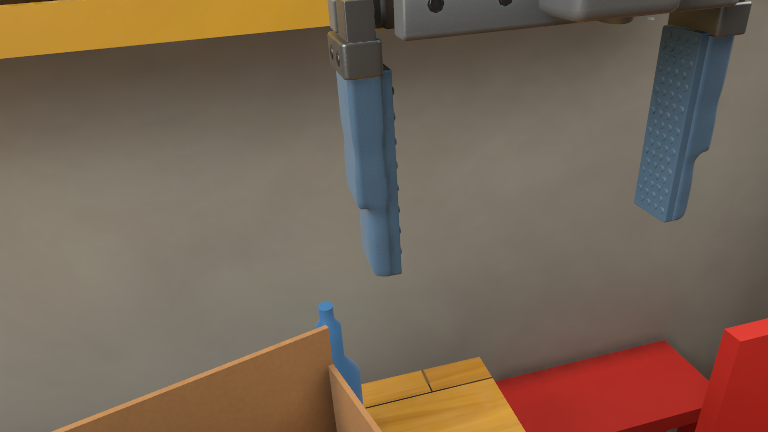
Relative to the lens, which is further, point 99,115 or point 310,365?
point 99,115

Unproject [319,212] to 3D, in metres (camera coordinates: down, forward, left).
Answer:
(-0.006, 0.958, 0.110)

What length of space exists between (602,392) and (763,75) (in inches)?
28.04

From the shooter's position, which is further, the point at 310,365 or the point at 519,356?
the point at 519,356

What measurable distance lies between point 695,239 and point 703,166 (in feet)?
0.58

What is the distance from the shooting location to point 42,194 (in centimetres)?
82.8

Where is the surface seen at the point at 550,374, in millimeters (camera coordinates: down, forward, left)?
(358, 1265, -376)

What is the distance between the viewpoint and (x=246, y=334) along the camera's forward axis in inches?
40.54

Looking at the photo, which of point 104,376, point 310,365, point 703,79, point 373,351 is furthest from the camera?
point 373,351

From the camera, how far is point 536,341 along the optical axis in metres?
1.23

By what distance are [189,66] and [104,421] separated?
0.50 meters

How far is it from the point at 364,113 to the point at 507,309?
1.05m

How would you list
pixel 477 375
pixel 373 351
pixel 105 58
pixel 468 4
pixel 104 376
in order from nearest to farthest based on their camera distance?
pixel 468 4, pixel 105 58, pixel 477 375, pixel 104 376, pixel 373 351

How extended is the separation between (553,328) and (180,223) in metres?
0.81

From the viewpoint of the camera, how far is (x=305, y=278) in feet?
3.31

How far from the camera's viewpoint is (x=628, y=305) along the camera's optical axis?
125.9cm

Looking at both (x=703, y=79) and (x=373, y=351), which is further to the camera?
(x=373, y=351)

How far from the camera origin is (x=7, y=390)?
37.59 inches

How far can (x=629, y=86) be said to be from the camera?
39.63 inches

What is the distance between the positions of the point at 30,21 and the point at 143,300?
1.646ft

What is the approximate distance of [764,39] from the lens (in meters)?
1.04

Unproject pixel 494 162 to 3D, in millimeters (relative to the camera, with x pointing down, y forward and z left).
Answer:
(-96, 1004, -198)

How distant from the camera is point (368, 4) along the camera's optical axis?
0.16 m
